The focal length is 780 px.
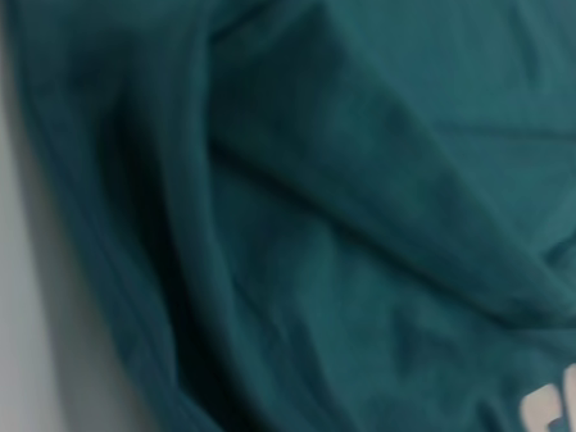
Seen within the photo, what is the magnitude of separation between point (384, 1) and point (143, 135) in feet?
0.562

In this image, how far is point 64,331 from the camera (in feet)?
0.612

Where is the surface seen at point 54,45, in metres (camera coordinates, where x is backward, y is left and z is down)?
(-0.206, 0.062, -0.045)

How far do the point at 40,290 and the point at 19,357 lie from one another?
17 mm

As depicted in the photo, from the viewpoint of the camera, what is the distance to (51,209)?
194mm

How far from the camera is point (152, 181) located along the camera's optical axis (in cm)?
21.5

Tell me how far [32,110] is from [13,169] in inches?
0.69

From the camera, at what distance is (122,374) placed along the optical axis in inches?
7.69

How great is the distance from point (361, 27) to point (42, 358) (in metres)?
0.204

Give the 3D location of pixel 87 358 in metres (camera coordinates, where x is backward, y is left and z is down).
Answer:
(-0.189, 0.049, 0.035)

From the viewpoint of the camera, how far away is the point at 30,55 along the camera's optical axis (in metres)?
0.200

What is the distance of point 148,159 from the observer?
215 mm

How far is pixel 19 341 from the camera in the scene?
17.7 centimetres

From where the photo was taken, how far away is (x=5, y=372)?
173mm

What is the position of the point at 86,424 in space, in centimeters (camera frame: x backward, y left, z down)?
(-18.3, 4.8, 5.0)

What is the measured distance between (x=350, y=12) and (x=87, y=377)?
0.650 ft

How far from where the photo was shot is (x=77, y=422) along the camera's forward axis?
182 mm
